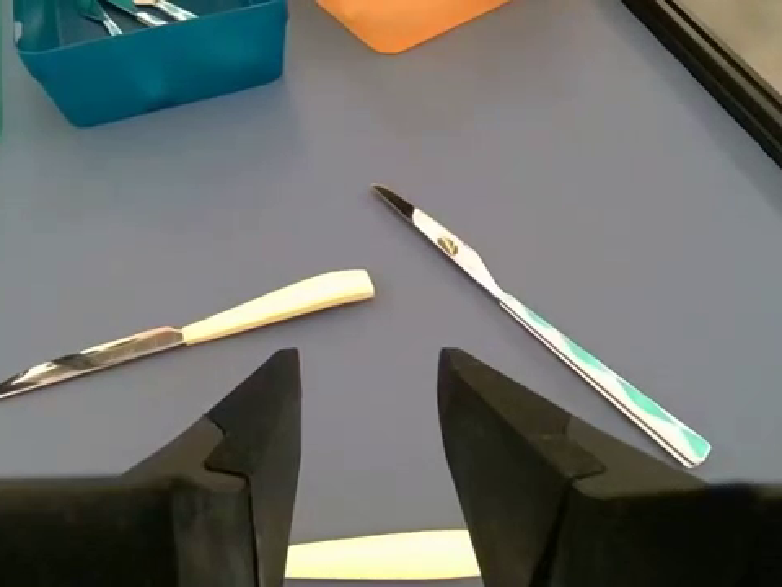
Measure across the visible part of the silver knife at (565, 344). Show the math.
Real span ≈ 22.9 cm
Opposite edges: (374, 185), (702, 459)
Span in pixels = √((702 − 374)² + (459 − 185)²) = 427 px
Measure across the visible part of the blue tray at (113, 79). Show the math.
Real span ≈ 17.3 cm
Opposite edges: (25, 63), (282, 63)
Span in pixels = 282 − 25 = 257 px
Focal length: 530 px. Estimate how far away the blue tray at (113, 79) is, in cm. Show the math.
Depth = focal length × real span ÷ span in pixels = 530 × 17.3 ÷ 257 = 35.7 cm
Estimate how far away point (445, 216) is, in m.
0.337
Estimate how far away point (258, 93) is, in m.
0.404
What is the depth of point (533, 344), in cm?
28.9
